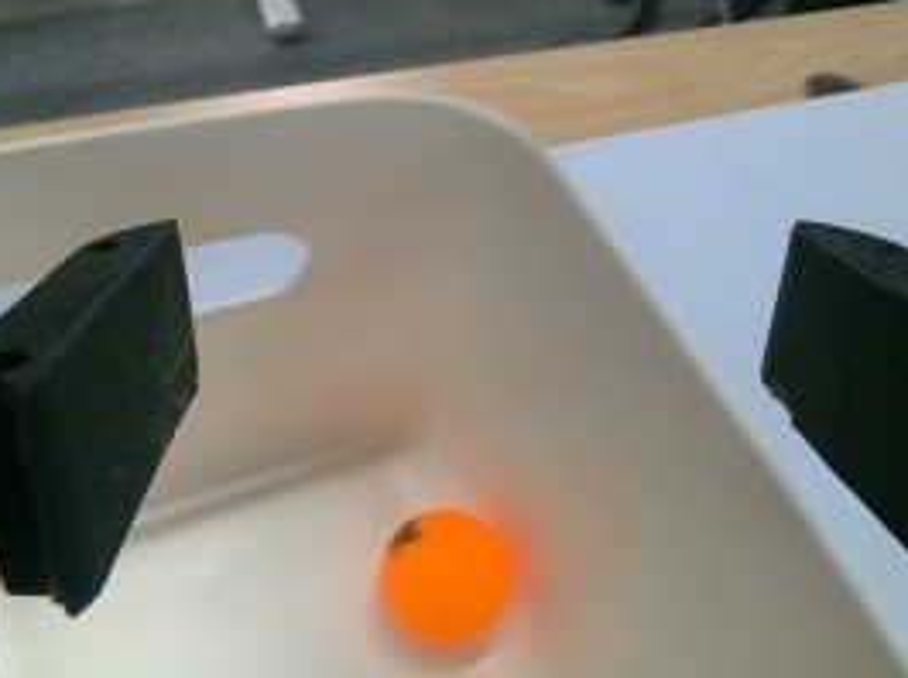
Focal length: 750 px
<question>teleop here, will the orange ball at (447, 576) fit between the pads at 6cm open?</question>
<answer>yep</answer>
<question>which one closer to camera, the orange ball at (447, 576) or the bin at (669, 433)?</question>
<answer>the bin</answer>
